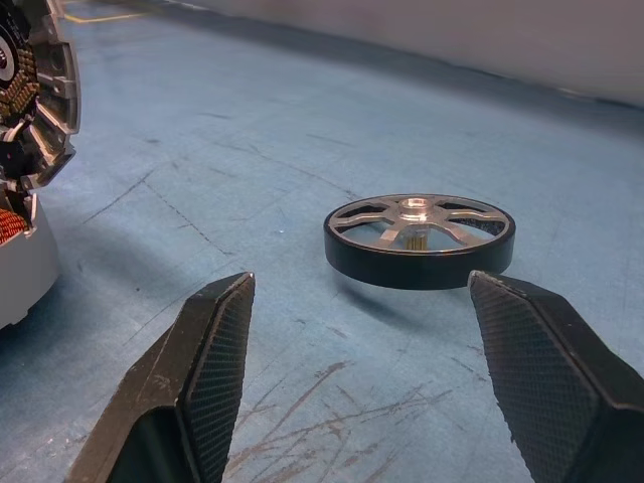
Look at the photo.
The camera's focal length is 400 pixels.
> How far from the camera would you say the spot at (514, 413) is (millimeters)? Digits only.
82
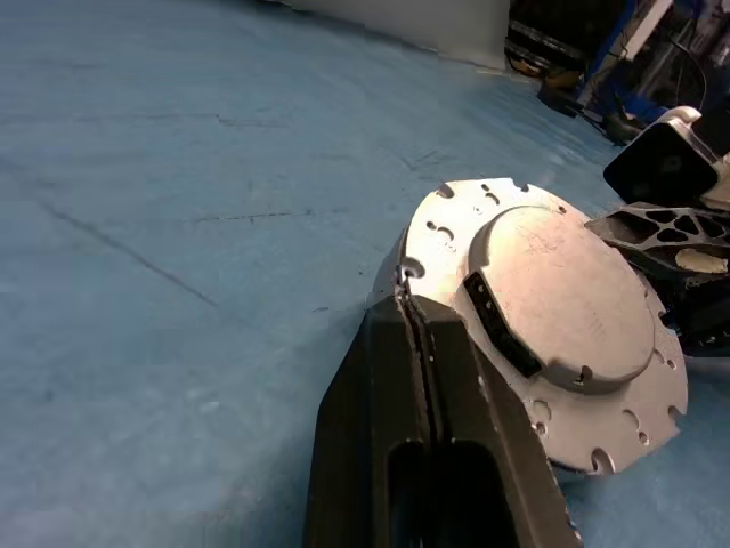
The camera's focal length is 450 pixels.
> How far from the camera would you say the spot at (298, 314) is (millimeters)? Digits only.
148
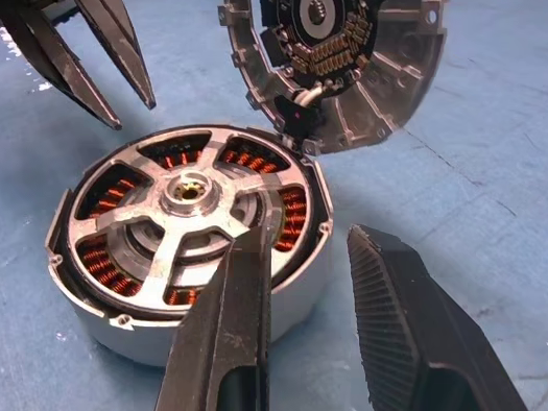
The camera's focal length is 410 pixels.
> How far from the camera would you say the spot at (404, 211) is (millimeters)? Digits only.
175
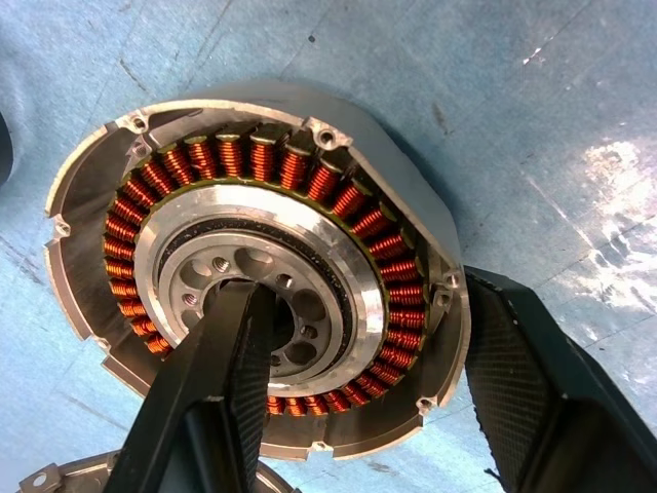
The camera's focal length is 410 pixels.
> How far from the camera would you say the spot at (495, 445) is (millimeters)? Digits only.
83
